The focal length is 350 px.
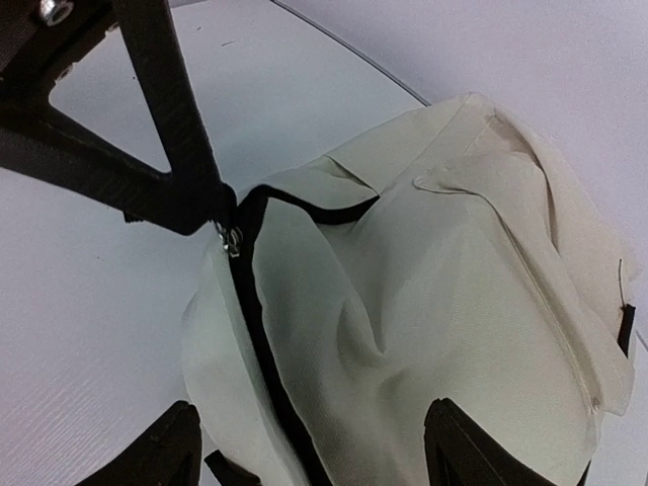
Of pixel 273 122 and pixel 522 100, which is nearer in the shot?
pixel 273 122

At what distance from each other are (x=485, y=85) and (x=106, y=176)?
1.828 feet

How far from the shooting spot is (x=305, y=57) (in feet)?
1.554

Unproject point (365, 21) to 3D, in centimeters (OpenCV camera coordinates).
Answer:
(8.5, -39.3, 53.0)

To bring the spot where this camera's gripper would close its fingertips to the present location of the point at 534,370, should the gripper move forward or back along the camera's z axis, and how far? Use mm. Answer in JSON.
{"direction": "forward", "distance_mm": 57}

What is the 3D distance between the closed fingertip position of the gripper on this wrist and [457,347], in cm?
8.6

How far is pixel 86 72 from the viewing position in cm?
33.6

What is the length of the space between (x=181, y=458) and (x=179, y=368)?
16.3 cm

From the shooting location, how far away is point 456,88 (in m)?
0.503

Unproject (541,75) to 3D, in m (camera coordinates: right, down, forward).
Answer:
(0.329, -0.247, 0.399)

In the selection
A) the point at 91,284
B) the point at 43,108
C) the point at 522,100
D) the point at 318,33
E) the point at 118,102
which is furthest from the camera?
the point at 318,33

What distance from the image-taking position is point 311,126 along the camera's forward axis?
0.395 m

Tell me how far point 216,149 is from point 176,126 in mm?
281

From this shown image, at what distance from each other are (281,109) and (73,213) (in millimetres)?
259

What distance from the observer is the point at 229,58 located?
0.422m

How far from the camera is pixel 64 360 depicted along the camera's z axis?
0.198 metres

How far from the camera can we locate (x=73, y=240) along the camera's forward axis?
242mm

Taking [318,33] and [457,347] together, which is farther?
[318,33]

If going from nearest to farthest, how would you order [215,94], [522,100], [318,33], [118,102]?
1. [118,102]
2. [215,94]
3. [522,100]
4. [318,33]

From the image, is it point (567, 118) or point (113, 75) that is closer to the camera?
point (113, 75)

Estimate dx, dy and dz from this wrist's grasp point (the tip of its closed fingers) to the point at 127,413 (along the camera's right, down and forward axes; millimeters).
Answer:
(-134, 66, 104)

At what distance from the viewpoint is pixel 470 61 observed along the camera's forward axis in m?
0.460

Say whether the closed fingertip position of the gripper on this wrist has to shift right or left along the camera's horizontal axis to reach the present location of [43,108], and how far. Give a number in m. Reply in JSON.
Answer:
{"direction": "left", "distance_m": 0.076}

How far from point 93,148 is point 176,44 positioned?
0.032 metres

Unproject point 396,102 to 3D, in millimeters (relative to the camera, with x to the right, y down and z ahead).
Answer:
(118, -210, 482)

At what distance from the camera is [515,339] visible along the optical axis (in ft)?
0.510

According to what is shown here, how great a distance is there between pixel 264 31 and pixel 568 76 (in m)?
0.470
